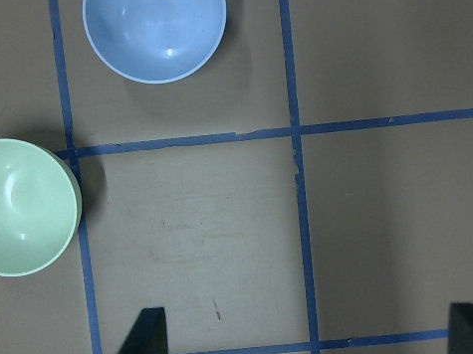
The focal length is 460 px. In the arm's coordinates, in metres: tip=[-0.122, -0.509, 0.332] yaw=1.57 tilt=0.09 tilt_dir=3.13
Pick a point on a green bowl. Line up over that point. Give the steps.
Green bowl: at (13, 208)
Where the gripper would land: (282, 195)
Error right in the image ≈ -0.289 m
Error up in the image ≈ -0.007 m
Image right, in the arm's axes = (cos(yaw), sin(yaw)) = (cos(1.57), sin(1.57)) = (0.001, 1.000)
Image up, in the arm's axes = (-sin(yaw), cos(yaw)) = (-1.000, 0.001)
Move = error right * image right + error up * image up = -0.289 * (0.001, 1.000) + (-0.007) * (-1.000, 0.001) = (0.007, -0.289) m
Target = tip + move = (-0.122, -0.509) + (0.007, -0.289) = (-0.115, -0.798) m
Distance to move = sqrt(0.007^2 + (-0.289)^2) = 0.289 m
Lined up to begin with (within 0.02 m)? 0.289 >= 0.02, so no
